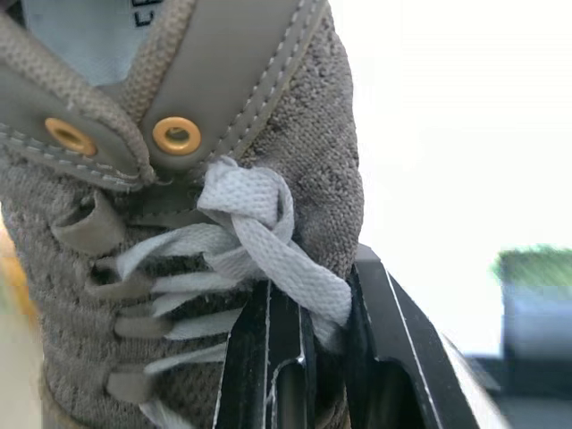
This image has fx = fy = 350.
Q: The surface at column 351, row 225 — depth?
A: 73 mm
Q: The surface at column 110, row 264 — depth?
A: 80 mm
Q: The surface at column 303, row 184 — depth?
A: 74 mm
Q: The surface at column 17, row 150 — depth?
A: 62 mm
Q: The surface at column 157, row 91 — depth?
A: 64 mm
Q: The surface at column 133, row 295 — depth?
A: 81 mm
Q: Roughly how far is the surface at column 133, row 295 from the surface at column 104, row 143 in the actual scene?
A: 38 mm
